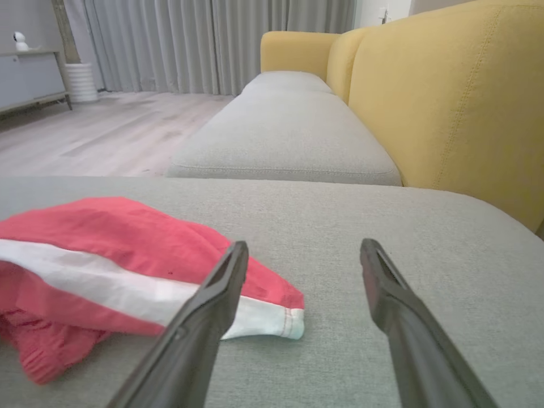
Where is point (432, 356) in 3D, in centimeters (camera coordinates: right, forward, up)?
(3.6, 5.6, -3.4)

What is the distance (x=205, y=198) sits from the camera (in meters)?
0.39

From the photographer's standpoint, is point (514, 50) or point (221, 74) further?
point (221, 74)

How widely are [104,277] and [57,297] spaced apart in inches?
1.06

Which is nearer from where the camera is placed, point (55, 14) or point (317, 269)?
point (317, 269)

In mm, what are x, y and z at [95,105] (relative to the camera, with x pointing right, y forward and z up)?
(-1762, 3023, 981)

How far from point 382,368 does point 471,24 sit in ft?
1.97

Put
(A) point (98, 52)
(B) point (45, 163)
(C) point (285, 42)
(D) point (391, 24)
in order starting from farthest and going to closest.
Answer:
(A) point (98, 52)
(C) point (285, 42)
(B) point (45, 163)
(D) point (391, 24)

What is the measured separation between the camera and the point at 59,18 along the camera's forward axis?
9.439 feet

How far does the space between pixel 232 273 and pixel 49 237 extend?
0.17 meters

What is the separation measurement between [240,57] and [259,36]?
1.055ft

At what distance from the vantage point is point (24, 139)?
6.594 ft

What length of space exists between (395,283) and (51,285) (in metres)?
0.20

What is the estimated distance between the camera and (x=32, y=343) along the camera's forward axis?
0.589 feet

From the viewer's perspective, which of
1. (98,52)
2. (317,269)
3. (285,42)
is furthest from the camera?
(98,52)

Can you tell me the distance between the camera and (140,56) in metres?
3.62

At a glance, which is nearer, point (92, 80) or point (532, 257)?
point (532, 257)

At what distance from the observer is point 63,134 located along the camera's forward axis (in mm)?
2119

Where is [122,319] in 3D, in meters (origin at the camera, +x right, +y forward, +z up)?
(-0.098, 0.187, -0.077)

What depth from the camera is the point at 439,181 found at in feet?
1.84

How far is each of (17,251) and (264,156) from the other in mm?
505

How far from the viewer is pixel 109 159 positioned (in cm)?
165.5

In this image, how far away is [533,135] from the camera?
47.5 cm
